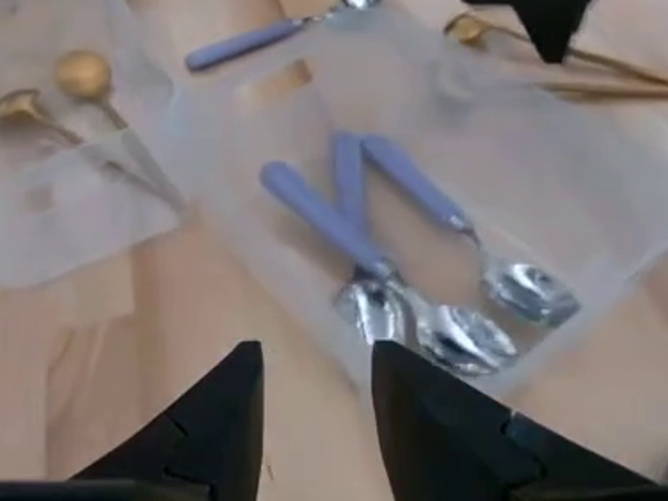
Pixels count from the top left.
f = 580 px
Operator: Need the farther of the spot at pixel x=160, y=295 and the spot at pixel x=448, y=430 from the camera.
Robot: The spot at pixel x=160, y=295
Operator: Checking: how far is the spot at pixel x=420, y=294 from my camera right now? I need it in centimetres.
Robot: 30.2 cm
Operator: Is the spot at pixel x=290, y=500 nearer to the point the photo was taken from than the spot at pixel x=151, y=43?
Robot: Yes
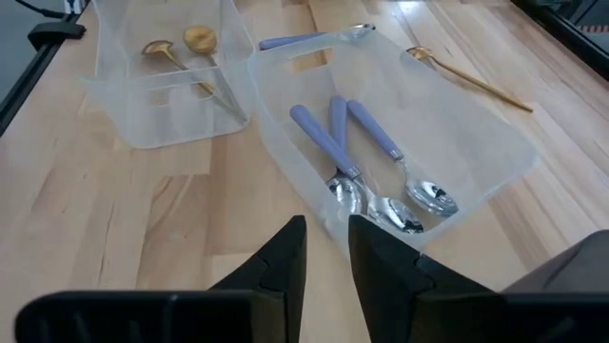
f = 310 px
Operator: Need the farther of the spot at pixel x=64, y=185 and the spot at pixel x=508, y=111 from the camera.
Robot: The spot at pixel x=508, y=111
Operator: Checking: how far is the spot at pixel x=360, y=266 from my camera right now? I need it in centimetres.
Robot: 9.4 cm
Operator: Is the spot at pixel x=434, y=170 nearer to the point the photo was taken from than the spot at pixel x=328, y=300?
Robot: No
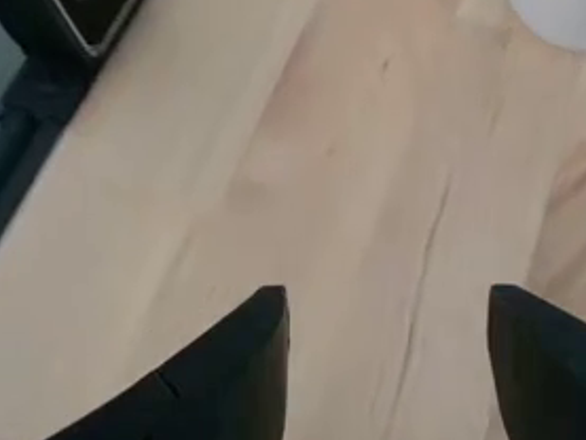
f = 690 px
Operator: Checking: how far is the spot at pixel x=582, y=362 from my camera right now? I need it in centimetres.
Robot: 7.7 cm
